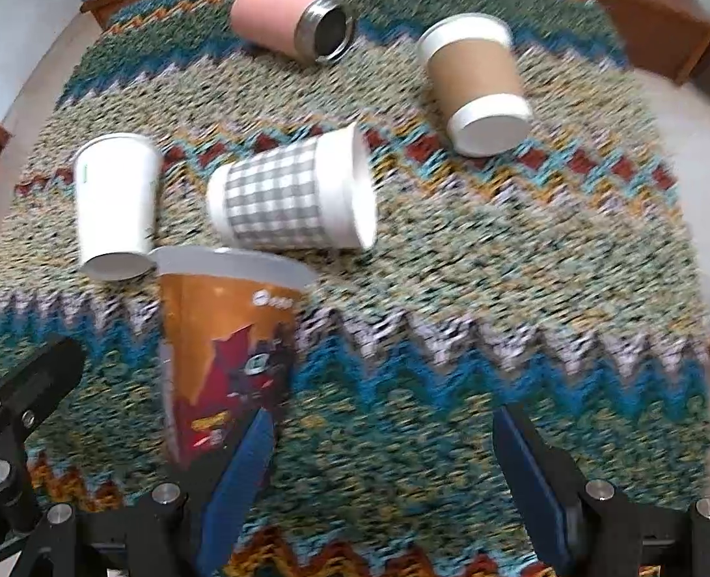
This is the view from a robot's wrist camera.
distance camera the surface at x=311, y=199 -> Its depth is about 195 mm.
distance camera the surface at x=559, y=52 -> Its depth is about 293 mm.
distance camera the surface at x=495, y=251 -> Its depth is about 239 mm.
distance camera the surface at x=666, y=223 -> Its depth is about 230 mm.
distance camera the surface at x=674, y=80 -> Its depth is about 1049 mm.
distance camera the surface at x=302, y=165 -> Its depth is about 195 mm.
